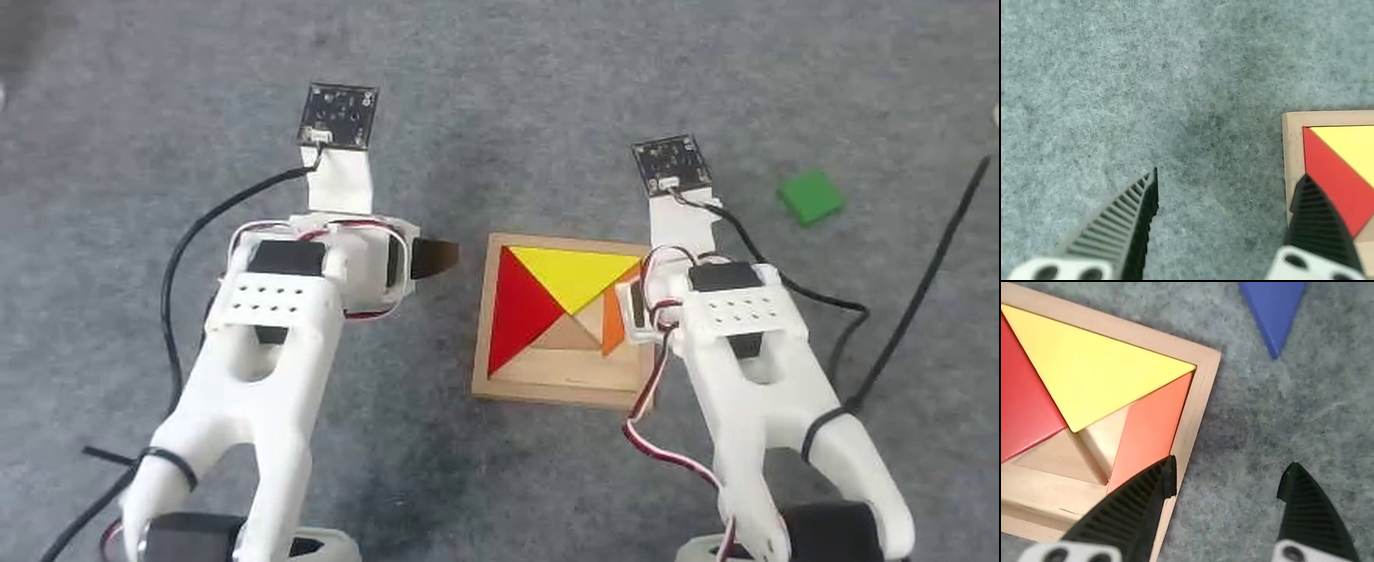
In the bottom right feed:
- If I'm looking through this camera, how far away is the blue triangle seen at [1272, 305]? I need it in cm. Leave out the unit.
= 12.8
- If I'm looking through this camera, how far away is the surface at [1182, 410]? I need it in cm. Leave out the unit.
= 13.5
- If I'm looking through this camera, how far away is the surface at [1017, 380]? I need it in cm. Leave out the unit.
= 13.3
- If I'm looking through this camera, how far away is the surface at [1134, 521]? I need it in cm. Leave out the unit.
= 8.6
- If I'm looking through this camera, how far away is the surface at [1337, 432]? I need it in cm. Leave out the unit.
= 14.4
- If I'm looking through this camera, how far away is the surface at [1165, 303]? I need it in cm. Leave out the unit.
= 13.7
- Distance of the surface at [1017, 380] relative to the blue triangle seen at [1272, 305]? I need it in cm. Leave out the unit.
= 13.1
